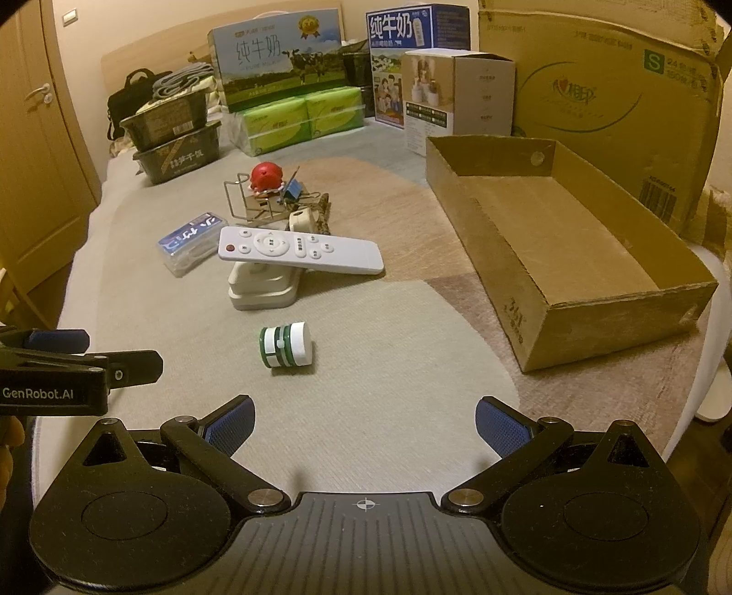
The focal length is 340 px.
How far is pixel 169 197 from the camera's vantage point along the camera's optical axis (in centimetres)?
52.4

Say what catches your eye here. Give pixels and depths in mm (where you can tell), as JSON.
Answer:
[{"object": "green-and-white roll", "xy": [286, 344], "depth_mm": 230}, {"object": "white remote", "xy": [298, 251], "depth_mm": 280}, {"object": "white carton", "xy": [456, 99], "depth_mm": 394}, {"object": "big cardboard box", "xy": [609, 91], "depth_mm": 285}, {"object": "empty cardboard box", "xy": [572, 238], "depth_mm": 333}, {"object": "wooden door", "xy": [37, 160]}]

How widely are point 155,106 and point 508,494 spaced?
75.8cm

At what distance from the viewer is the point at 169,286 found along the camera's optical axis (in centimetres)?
33.5

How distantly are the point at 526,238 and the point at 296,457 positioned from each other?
312 millimetres

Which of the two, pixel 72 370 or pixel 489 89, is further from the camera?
pixel 489 89

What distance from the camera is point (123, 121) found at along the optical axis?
0.482 metres

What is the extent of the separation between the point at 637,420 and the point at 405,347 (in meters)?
0.187

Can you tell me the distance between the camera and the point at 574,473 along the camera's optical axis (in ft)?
0.188

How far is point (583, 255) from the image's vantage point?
0.311 meters

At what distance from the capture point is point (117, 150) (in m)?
1.096

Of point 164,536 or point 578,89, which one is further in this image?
point 578,89

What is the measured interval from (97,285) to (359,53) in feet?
2.341

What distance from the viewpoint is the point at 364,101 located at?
0.702m

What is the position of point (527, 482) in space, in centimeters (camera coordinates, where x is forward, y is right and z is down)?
(6.3, 3.6, 3.7)

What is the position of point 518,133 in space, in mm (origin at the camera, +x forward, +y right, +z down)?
(467, 257, -304)

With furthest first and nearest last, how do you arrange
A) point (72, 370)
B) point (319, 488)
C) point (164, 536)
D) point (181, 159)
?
point (181, 159) → point (319, 488) → point (72, 370) → point (164, 536)

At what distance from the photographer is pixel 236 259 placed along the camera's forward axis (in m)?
0.257
